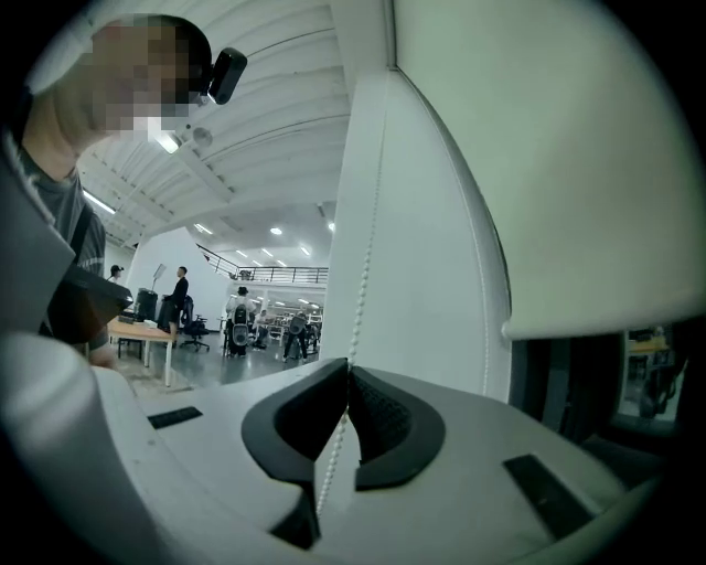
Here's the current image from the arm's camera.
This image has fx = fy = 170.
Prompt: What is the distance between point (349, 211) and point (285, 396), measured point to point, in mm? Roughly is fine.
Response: 240 mm

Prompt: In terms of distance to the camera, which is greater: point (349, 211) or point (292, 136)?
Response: Point (292, 136)

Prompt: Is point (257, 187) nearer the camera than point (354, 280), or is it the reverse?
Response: Point (354, 280)

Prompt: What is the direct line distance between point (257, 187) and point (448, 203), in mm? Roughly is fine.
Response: 2250 mm

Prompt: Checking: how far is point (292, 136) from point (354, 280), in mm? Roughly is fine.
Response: 1676 mm

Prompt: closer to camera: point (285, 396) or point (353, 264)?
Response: Point (285, 396)

